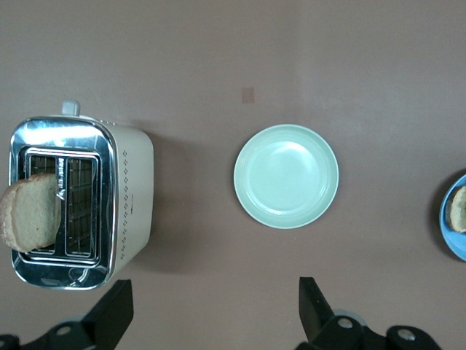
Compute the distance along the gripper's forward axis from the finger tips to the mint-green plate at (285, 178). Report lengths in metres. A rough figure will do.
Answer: 0.39 m
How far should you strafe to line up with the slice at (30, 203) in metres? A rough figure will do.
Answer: left 0.26 m
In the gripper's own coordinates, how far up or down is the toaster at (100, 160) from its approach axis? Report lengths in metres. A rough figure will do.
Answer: up 0.07 m
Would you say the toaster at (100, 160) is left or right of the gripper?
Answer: left
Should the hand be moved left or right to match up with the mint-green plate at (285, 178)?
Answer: right
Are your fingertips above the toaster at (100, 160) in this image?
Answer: no
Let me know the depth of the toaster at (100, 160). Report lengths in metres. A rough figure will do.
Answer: 0.38 m
